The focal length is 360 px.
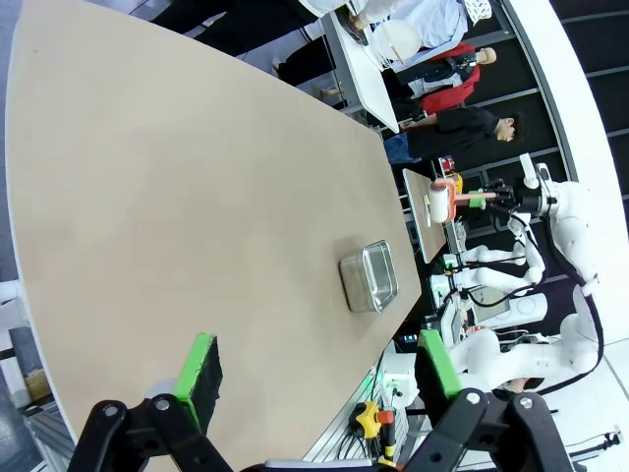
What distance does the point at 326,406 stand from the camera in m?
0.513

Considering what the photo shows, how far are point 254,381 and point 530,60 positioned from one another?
17.306ft

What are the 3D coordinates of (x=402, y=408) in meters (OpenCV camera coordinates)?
(0.307, 0.578, 1.120)

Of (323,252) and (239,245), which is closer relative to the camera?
(239,245)

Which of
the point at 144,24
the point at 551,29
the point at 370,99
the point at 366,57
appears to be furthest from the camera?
the point at 551,29

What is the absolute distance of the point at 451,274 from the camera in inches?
86.23

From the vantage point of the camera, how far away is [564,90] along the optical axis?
354.9 cm

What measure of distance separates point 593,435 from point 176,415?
154.62 inches

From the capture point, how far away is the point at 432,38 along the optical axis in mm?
2104

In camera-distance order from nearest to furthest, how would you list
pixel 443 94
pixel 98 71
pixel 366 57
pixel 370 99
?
pixel 98 71, pixel 370 99, pixel 366 57, pixel 443 94

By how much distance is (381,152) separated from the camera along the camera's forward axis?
1.194 m

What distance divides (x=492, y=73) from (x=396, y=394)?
478.8 centimetres

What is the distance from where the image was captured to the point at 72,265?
0.775 feet

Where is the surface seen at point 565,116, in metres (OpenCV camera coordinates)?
(3.250, -1.610, 3.600)

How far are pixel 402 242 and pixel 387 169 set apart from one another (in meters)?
0.265

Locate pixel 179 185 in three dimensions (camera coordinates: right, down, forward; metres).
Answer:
(-0.144, -0.060, 0.361)

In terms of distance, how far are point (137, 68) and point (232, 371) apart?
0.351m

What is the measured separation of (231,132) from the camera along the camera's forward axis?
0.465 meters

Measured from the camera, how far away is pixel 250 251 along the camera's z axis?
444 millimetres

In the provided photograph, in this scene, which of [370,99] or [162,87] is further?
[370,99]

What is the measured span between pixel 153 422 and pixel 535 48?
538.9cm

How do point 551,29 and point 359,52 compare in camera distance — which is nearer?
point 359,52

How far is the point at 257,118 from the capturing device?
1.732ft
